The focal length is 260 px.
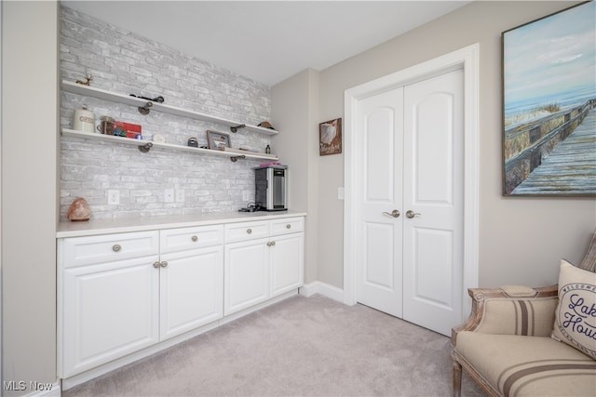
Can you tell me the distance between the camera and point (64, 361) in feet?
4.66

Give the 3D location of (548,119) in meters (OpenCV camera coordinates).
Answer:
(1.48, -0.47, 1.52)

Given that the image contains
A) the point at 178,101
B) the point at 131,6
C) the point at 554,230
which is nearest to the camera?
the point at 554,230

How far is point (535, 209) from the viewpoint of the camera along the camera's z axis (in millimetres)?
1594

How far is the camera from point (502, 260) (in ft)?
5.67

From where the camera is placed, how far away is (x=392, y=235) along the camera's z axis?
2.38 metres

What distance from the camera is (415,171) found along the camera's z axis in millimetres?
2205

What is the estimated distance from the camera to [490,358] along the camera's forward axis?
1.10 meters

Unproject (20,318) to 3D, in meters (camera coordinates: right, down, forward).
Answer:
(-1.39, 0.60, 1.29)

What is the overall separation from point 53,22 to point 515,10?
2712mm

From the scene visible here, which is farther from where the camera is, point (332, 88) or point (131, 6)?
point (332, 88)

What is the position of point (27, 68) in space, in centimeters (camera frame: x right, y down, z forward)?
(-136, -65, 129)

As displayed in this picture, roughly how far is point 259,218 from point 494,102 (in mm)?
1955

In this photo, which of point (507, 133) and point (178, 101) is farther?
point (178, 101)

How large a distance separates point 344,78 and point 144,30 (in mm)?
1823

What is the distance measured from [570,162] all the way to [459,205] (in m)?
0.65

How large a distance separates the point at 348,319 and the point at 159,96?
2.61 meters

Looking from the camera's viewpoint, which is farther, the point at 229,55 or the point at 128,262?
the point at 229,55

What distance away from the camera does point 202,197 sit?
2.60m

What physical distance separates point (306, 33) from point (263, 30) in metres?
0.37

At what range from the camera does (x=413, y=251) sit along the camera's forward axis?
2.23 meters

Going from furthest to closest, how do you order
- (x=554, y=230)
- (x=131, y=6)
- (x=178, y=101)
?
(x=178, y=101), (x=131, y=6), (x=554, y=230)

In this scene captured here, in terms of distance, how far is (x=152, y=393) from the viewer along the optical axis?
56.6 inches
